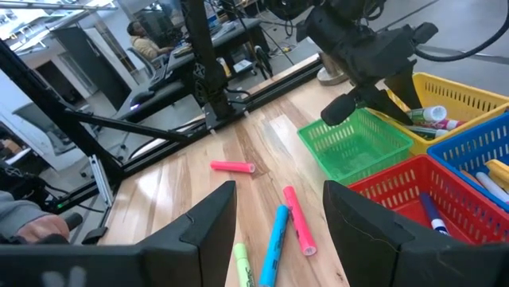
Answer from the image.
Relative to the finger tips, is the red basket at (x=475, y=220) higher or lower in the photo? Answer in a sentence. In the photo, the red basket at (x=475, y=220) appears lower than the finger tips.
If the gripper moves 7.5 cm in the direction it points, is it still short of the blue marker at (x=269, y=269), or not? yes
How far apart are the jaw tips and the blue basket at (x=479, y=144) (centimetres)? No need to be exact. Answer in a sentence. From the end effector fingertips to the blue basket at (x=479, y=144) it is 31 cm.
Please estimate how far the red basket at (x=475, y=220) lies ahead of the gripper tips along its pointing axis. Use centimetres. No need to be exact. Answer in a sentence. Measured along the approach axis, the fingertips are short of the red basket at (x=475, y=220) by 11 cm.
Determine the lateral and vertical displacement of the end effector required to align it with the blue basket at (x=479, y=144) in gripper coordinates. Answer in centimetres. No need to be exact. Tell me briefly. Move the gripper 25 cm right and 5 cm down.
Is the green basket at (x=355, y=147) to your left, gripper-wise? no
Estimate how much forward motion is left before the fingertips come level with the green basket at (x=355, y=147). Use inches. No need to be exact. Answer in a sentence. Measured along the approach axis, the fingertips are short of the green basket at (x=355, y=147) by 12 in.
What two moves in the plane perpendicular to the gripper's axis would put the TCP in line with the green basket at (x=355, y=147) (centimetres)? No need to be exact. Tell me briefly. You'd move 16 cm right and 10 cm down.
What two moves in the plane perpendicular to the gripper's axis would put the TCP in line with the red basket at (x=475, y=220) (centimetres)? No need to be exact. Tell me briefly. Move the gripper 20 cm right and 10 cm down.
